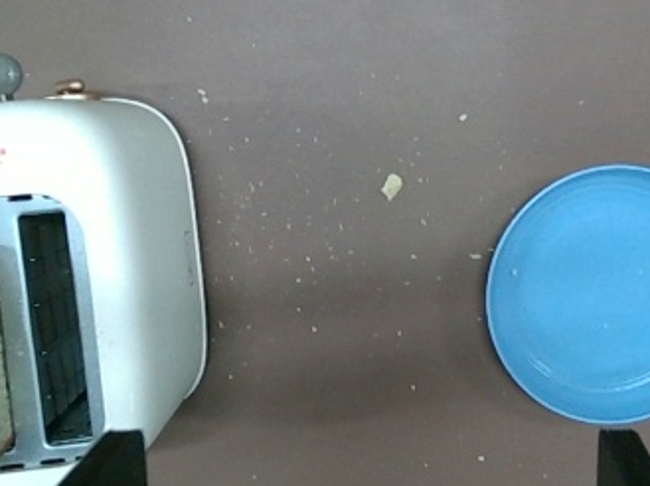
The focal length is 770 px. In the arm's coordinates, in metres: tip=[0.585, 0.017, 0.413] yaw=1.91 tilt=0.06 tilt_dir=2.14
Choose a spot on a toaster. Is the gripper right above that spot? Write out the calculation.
Toaster: pixel (76, 182)
Going straight down, the gripper lands at: (379, 198)
Error right in the image ≈ -0.162 m
Error up in the image ≈ 0.033 m
Image right, in the arm's axes = (cos(yaw), sin(yaw)) = (cos(1.91), sin(1.91)) = (-0.333, 0.943)
Image up, in the arm's axes = (-sin(yaw), cos(yaw)) = (-0.943, -0.333)
Move = error right · image right + error up · image up = -0.162 · (-0.333, 0.943) + 0.033 · (-0.943, -0.333) = (0.023, -0.164) m
New position = tip + move = (0.585, 0.017) + (0.023, -0.164) = (0.608, -0.147) m
Length of the move = √(0.023² + (-0.164)²) = 0.166 m
Lined up (within 0.02 m)? 0.166 ≥ 0.02, so no
